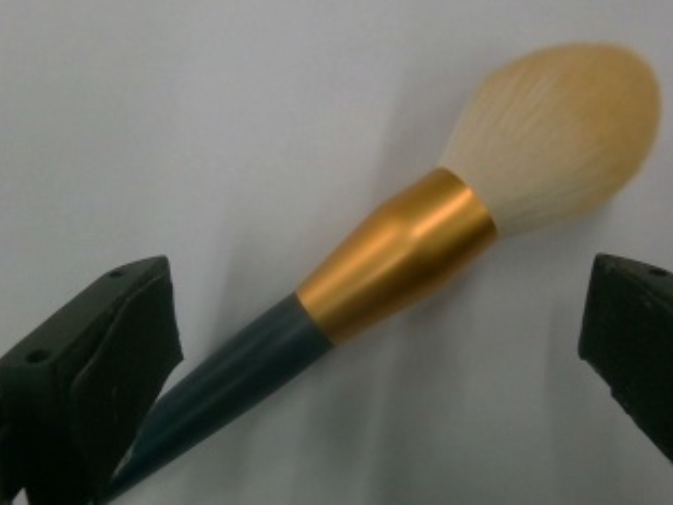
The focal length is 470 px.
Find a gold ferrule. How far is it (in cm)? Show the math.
Pixel: (426, 229)
Opposite edges: (313, 319), (475, 197)
Apparent size = √((475 - 313)² + (319 - 197)²) = 203 px
Physical size ≈ 4.5 cm
Distance from the camera = focal length × physical size / apparent size = 470 × 4.5 / 203 = 10.4 cm
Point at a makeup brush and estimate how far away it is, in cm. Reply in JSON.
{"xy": [546, 149], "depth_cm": 9.5}
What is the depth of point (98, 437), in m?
0.066
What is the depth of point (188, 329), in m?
0.126
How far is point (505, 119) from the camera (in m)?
0.098
